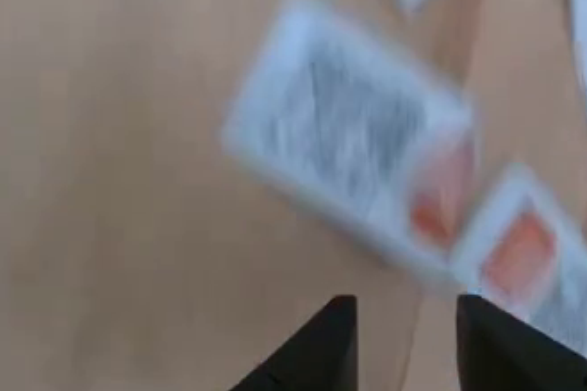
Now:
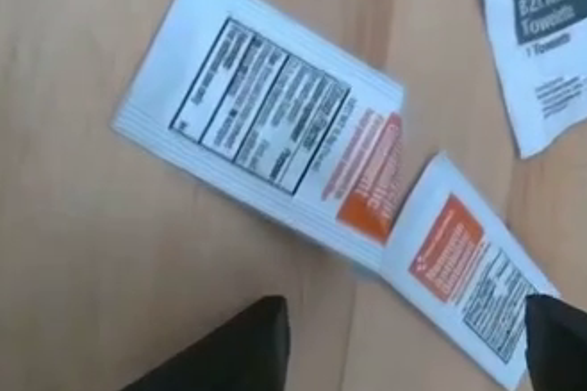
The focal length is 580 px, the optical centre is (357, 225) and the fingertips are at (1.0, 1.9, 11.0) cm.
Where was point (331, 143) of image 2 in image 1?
[402, 158]
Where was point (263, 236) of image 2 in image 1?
[339, 237]
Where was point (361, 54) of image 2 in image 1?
[440, 71]
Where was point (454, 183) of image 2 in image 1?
[527, 192]
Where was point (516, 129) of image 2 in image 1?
out of view
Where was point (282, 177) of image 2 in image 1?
[357, 187]
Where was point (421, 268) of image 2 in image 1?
[489, 272]
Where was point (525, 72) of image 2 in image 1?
out of view
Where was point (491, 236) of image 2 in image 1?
[564, 246]
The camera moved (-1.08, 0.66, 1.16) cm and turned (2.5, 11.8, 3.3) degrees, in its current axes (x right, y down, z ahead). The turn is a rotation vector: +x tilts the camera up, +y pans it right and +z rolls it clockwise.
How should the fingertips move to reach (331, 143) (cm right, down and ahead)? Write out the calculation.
Same point in image 1: (402, 158)
Lens distortion: small
Without the rotation = (402, 158) rotated by (-2.5, -11.8, -3.3) degrees = (279, 184)
Disparity in x = 279 - 331 = -52 px
Pixels from centre = 279 - 357 = -78 px
Depth = (focal length * move right - pixels from centre * move ahead) / disparity = (580 * (-1.08) - (-78) * 1.16) / (-52) = (-626.4 - (-90.48)) / (-52) = -535.92 / (-52) = 10.3 cm
Right of the camera = (x - centre x) * depth / focal length = (331 - 357) * 10.3 / 580 = -0.5 cm
Down from the camera = (y - centre y) * depth / focal length = (143 - 225) * 10.3 / 580 = -1.5 cm
From the fingertips = (right, down, depth) - fingertips = (-0.5, -1.5, 10.3) - (1.0, 1.9, 11.0) = (-1.5, -3.4, -0.7) cm
Would the fingertips close on that exact spot? no
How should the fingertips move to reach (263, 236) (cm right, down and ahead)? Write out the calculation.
Same point in image 1: (339, 237)
Lens distortion: small
Without the rotation = (339, 237) rotated by (-2.5, -11.8, -3.3) degrees = (218, 268)
Disparity in x = 218 - 263 = -45 px
Pixels from centre = 218 - 357 = -139 px
Depth = (focal length * move right - pixels from centre * move ahead) / disparity = (580 * (-1.08) - (-139) * 1.16) / (-45) = (-626.4 - (-161.24)) / (-45) = -465.16 / (-45) = 10.3 cm
Right of the camera = (x - centre x) * depth / focal length = (263 - 357) * 10.3 / 580 = -1.7 cm
Down from the camera = (y - centre y) * depth / focal length = (236 - 225) * 10.3 / 580 = 0.2 cm
From the fingertips = (right, down, depth) - fingertips = (-1.7, 0.2, 10.3) - (1.0, 1.9, 11.0) = (-2.7, -1.7, -0.7) cm
Would the fingertips close on that exact spot? no
